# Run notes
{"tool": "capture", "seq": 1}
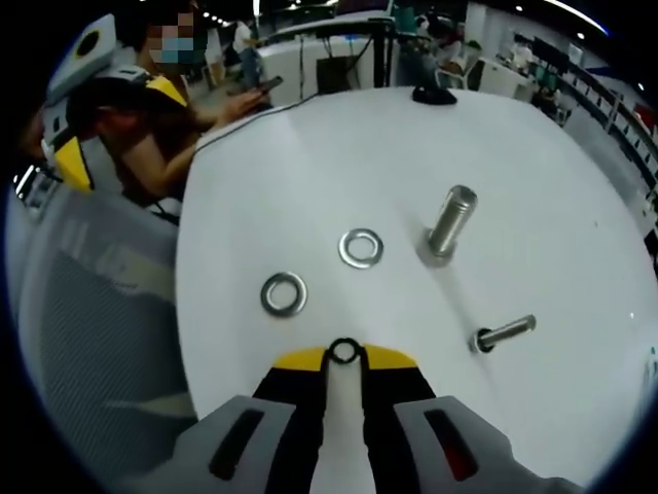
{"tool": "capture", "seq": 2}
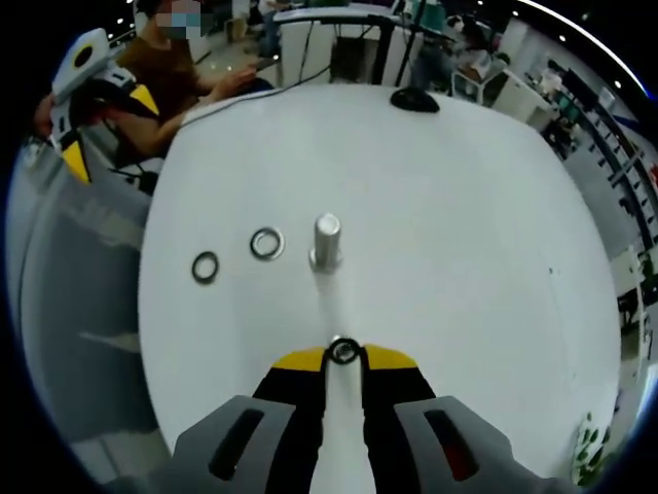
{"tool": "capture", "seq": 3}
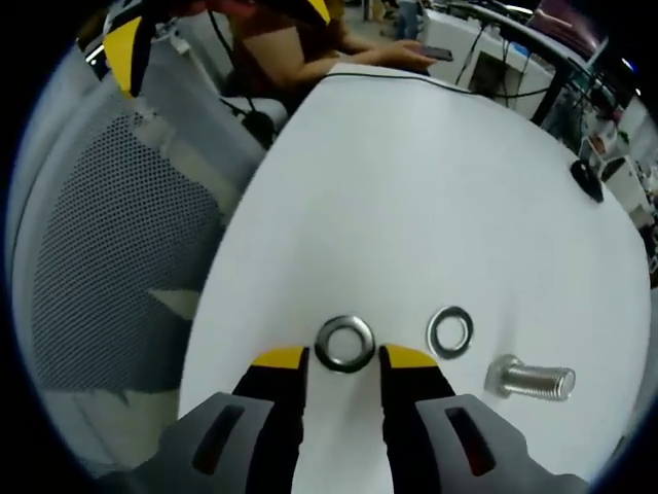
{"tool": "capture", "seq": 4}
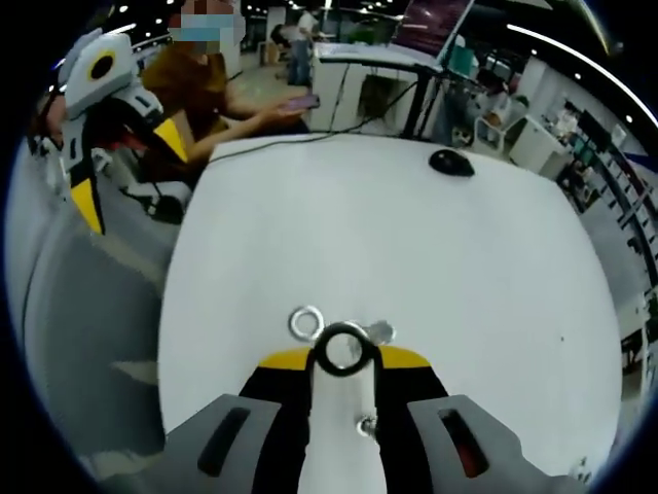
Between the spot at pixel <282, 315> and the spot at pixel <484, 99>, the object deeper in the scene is the spot at pixel <484, 99>.
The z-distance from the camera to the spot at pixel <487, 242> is 28.7 centimetres.
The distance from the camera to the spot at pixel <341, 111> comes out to 164.8 centimetres.
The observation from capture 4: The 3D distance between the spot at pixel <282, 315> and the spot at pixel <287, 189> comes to 18.0 centimetres.
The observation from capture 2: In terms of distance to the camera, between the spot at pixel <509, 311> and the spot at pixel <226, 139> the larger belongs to the spot at pixel <226, 139>.
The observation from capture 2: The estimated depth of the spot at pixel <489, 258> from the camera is 22.9 centimetres.
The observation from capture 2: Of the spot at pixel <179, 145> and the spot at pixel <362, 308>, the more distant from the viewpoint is the spot at pixel <179, 145>.
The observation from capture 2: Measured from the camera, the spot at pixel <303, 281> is 20.2 centimetres away.
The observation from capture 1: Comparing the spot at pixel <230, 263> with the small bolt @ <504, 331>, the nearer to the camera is the small bolt @ <504, 331>.
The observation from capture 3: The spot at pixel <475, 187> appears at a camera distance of 16.2 centimetres.
